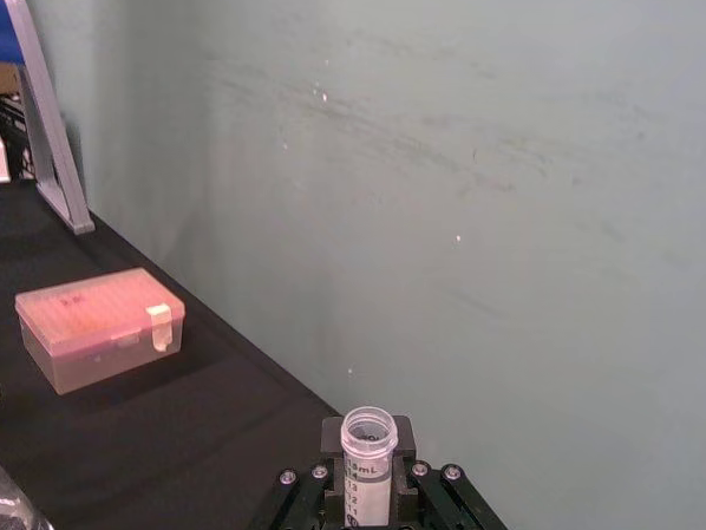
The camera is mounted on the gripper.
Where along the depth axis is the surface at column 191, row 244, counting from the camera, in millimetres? Looks like 1194 mm.
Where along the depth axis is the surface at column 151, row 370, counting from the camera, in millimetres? Looks like 428 mm.
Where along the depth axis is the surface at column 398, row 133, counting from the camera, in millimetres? Looks like 728 mm.
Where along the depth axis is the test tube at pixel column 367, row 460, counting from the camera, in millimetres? Looks like 140 mm.
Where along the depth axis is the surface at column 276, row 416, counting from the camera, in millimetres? Looks like 419 mm.
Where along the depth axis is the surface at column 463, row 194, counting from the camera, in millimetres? Looks like 680 mm.
